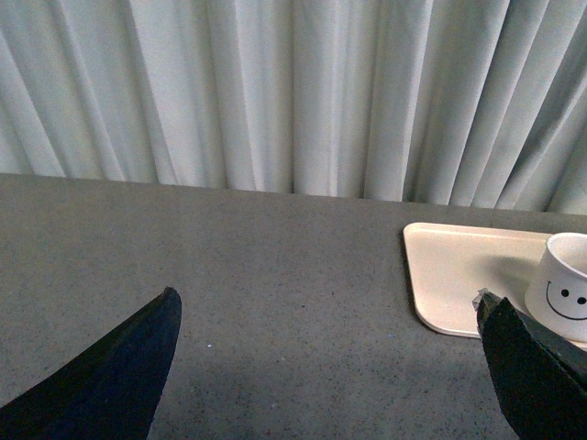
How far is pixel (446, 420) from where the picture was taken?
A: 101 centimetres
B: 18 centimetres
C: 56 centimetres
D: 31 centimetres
D

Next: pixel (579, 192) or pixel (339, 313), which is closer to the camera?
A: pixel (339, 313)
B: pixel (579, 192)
A

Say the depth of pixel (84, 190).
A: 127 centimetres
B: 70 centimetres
B

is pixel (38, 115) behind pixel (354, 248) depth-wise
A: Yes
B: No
A

